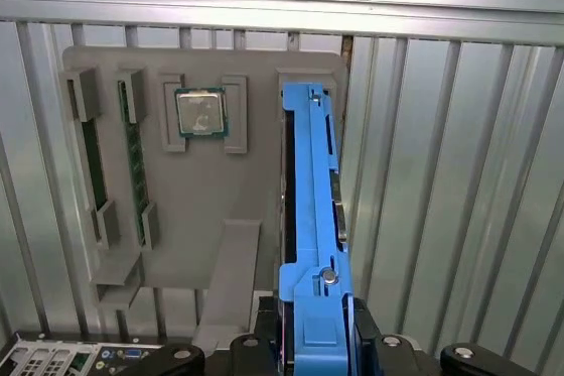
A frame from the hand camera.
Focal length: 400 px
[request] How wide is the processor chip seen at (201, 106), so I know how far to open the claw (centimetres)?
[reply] 3.4 cm.
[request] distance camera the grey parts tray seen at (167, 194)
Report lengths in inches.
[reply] 13.1 in.
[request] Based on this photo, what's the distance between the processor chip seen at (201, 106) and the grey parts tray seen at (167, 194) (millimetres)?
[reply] 88 mm.
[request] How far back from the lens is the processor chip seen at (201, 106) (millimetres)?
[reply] 292 mm.
